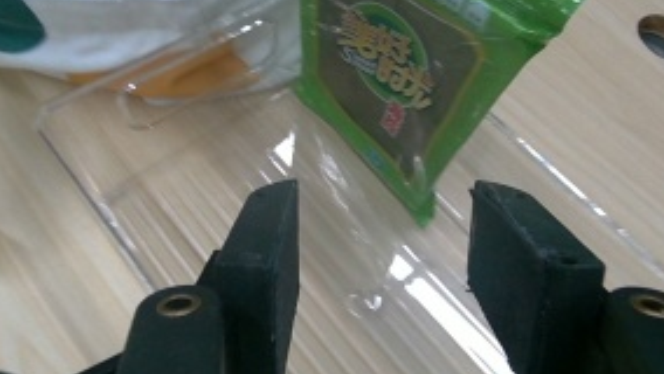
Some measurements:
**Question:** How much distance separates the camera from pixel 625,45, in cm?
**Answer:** Approximately 36.7 cm.

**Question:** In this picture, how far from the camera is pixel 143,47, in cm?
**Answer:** Approximately 23.7 cm.

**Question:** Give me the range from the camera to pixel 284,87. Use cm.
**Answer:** Approximately 31.5 cm.

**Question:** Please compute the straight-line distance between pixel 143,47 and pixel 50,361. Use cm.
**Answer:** Approximately 14.8 cm.

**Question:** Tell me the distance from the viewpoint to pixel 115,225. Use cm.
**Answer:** Approximately 26.3 cm.

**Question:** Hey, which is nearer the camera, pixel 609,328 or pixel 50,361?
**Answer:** Pixel 609,328.

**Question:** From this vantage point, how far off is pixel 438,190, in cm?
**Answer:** Approximately 29.1 cm.

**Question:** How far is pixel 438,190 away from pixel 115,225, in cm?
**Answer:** Approximately 17.5 cm.

